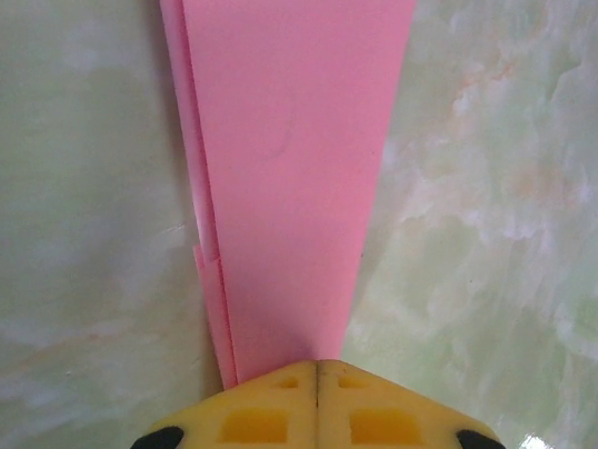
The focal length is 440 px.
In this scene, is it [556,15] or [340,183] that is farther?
[556,15]

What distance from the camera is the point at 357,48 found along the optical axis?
8.2 cm

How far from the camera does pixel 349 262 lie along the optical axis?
93 millimetres

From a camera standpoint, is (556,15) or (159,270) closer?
(159,270)

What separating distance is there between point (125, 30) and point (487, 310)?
0.427 ft

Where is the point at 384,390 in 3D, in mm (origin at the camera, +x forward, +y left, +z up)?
(76, -15, -29)

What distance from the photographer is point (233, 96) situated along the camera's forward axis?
0.069m

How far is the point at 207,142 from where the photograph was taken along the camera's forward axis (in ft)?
0.222

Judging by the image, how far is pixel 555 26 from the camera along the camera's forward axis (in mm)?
140

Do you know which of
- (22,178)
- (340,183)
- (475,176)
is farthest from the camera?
(475,176)

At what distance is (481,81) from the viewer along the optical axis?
118 mm

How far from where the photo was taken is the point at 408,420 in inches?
2.71

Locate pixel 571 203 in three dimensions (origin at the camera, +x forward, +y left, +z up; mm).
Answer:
(172, -110, 8)

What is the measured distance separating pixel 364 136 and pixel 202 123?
0.035 meters

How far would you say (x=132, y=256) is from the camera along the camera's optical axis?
0.068 metres

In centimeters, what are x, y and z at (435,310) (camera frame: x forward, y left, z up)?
(12.2, -3.8, -2.4)

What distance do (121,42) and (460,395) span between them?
136 mm

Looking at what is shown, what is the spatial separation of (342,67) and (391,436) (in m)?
0.065

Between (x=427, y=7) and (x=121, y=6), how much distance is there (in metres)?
0.070

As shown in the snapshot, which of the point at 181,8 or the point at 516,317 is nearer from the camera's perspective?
the point at 181,8

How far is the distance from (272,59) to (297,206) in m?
0.026

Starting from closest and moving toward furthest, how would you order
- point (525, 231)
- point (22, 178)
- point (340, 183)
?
point (22, 178)
point (340, 183)
point (525, 231)

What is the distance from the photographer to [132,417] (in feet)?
0.237
